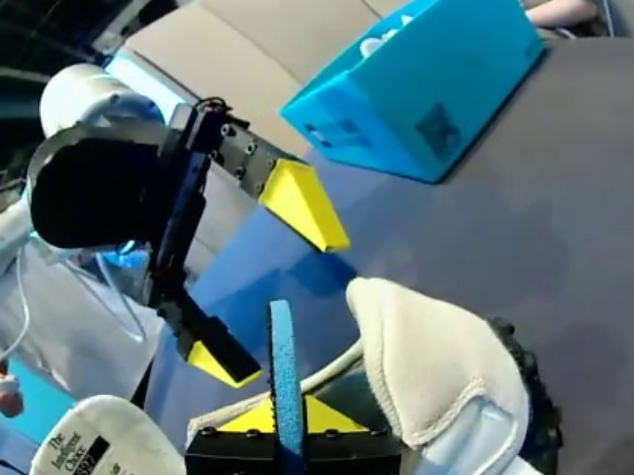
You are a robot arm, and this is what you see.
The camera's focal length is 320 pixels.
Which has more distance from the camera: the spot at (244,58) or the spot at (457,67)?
The spot at (244,58)
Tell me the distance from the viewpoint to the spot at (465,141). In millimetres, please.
~301 millimeters
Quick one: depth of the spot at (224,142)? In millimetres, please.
~145 millimeters
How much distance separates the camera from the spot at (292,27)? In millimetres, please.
~1876 millimeters
